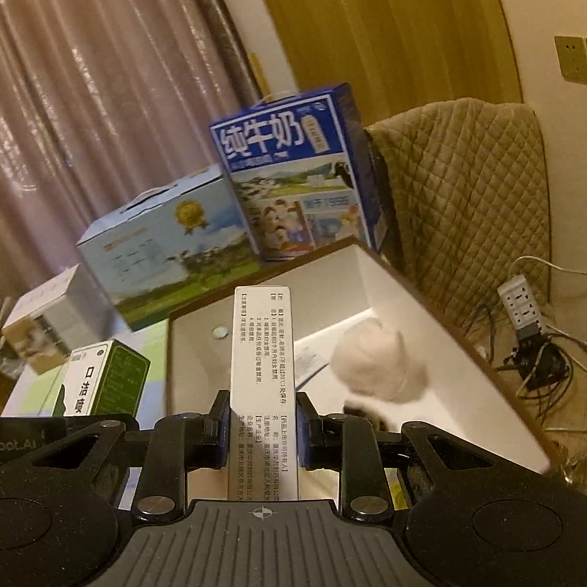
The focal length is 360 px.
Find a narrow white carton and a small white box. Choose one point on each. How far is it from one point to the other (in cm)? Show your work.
Narrow white carton: pixel (264, 440), depth ≈ 11.8 cm
Small white box: pixel (67, 313), depth ≈ 60.9 cm
Difference in the image plane ≈ 36.4 cm
Depth difference = 60.9 - 11.8 = 49.1 cm
Distance = √(difference in the image plane² + depth difference²) = √(36.4² + 49.1²) = 61.1 cm
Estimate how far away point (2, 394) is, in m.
1.09
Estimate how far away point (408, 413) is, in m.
0.34
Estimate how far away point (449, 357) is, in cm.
27.8
